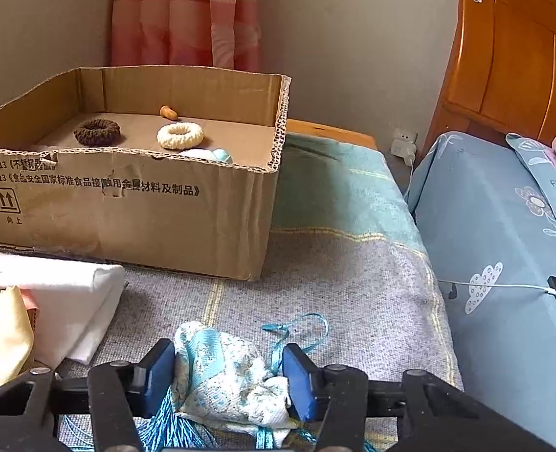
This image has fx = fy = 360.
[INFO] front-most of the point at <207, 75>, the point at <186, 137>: The point at <186, 137>
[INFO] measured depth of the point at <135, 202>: 18cm
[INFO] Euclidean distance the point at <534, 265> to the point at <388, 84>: 83cm
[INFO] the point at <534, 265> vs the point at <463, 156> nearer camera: The point at <534, 265>
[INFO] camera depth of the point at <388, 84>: 114cm
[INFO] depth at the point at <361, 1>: 99cm
